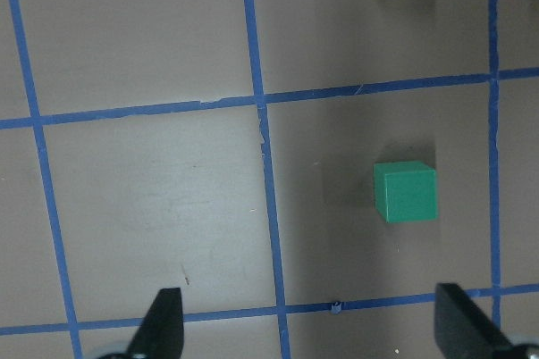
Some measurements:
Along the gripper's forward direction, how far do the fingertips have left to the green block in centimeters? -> around 23.6 cm
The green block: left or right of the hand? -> right
